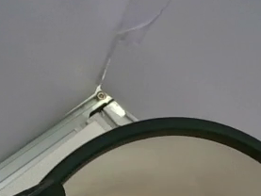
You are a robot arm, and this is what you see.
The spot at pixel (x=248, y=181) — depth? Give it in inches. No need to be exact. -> 9 in.
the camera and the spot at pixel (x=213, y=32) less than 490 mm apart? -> Yep.
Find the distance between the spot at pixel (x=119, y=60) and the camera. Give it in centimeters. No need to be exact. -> 42 cm.
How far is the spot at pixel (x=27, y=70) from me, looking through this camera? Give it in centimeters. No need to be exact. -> 32 cm.
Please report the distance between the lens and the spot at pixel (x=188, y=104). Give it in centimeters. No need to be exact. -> 38 cm.
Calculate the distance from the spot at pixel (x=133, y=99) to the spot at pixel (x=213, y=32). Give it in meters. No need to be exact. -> 0.17 m.
